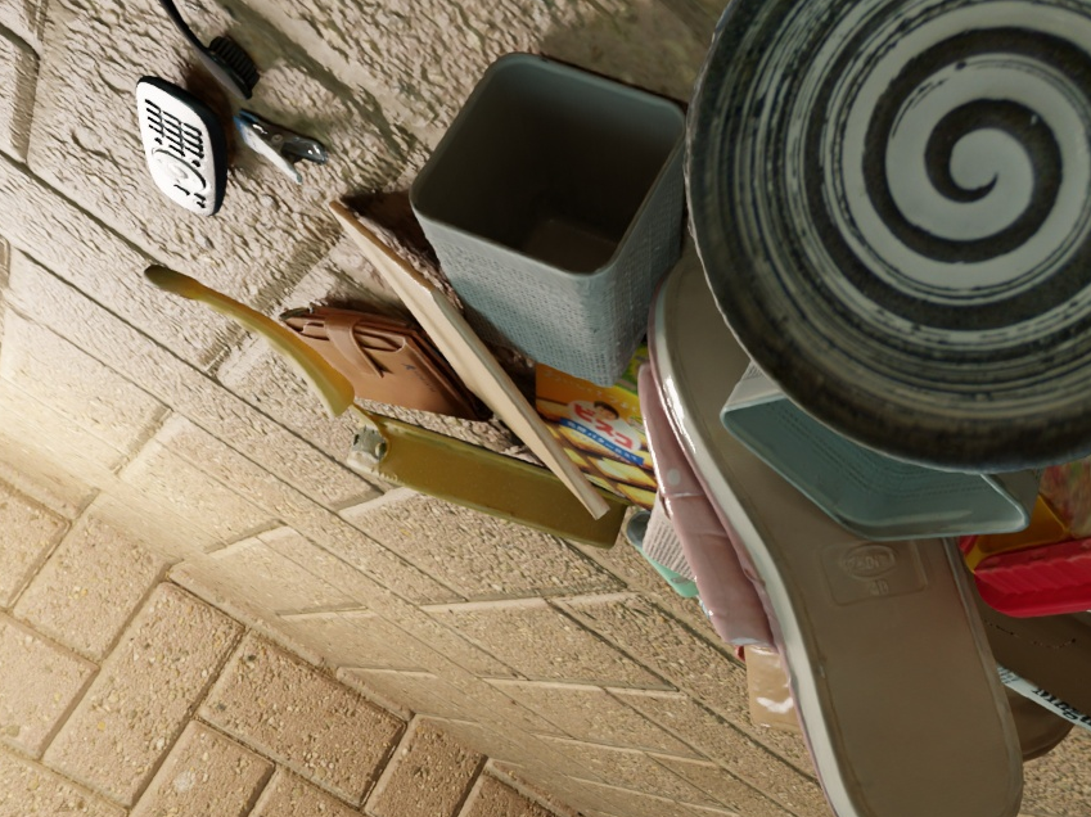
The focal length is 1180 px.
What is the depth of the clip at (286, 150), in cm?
64.4
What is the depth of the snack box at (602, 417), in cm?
65.5
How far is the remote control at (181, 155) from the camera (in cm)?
68.2
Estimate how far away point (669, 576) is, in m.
0.867
